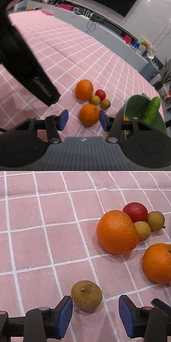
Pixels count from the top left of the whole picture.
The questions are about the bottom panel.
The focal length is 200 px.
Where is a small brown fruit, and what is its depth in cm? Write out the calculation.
Position in the image: (86, 296)
Edge pixels: (72, 287), (100, 304)
Span in pixels = √((100 - 72)² + (304 - 287)²) = 33 px
Physical span ≈ 2.8 cm
Distance = focal length · physical span / span in pixels = 200 · 2.8 / 33 = 17.0 cm
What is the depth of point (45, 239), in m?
0.207
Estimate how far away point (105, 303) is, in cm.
19.1
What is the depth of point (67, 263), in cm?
20.1
